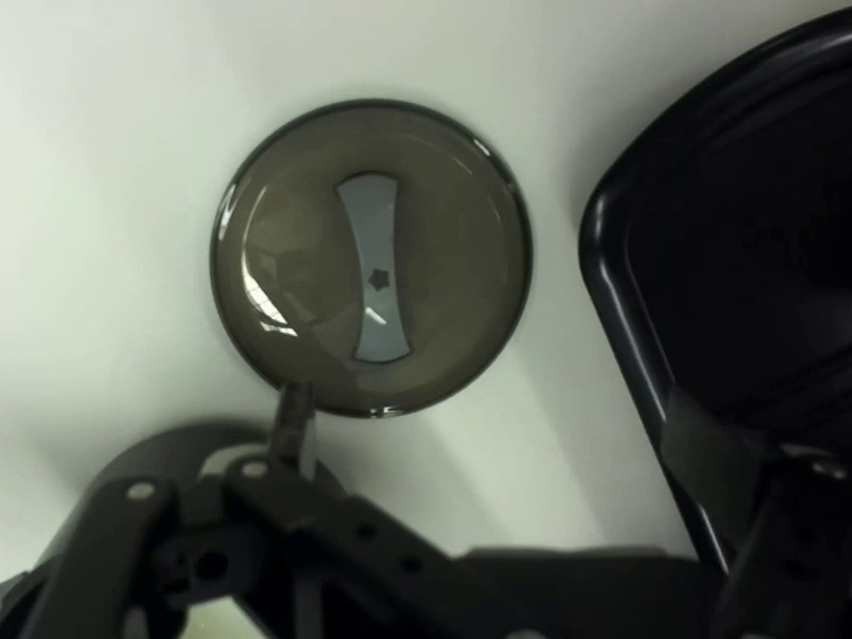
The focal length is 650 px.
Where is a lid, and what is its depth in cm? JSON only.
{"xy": [372, 260], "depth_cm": 21.9}
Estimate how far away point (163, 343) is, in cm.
23.1
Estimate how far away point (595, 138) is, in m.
0.222
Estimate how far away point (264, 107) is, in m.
0.211
